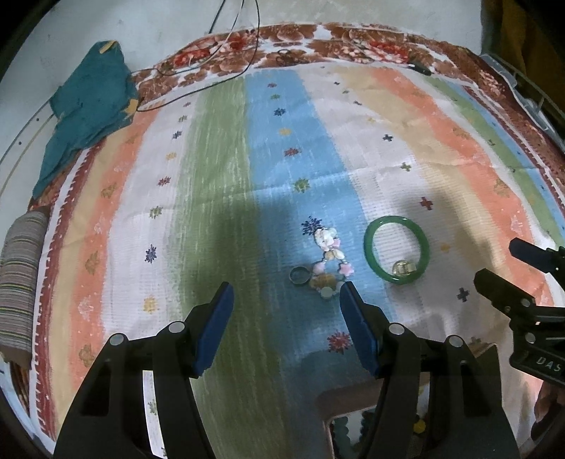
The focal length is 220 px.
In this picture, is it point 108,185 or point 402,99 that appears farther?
point 402,99

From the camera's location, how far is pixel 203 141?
311 mm

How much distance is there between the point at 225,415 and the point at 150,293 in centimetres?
14.7

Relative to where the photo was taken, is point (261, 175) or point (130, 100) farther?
point (130, 100)

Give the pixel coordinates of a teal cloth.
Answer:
(88, 109)

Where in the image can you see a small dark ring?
(299, 275)

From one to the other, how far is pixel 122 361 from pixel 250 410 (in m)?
0.138

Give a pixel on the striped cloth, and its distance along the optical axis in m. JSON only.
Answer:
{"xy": [219, 183], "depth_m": 0.264}

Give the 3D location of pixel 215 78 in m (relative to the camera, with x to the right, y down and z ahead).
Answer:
(-0.189, -0.413, 0.450)

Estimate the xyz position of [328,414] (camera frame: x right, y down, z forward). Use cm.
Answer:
(3.6, 15.4, 13.4)

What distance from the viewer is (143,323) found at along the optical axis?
0.180 metres

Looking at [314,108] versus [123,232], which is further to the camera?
[314,108]

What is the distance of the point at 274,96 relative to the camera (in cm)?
36.0

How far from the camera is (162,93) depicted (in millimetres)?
457

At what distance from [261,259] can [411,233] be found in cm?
16.1

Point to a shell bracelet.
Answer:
[328, 257]

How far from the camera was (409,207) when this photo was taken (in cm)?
22.0

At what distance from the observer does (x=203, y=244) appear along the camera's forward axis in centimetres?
22.2

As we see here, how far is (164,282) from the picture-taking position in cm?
20.2

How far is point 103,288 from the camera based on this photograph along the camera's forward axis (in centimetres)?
20.1
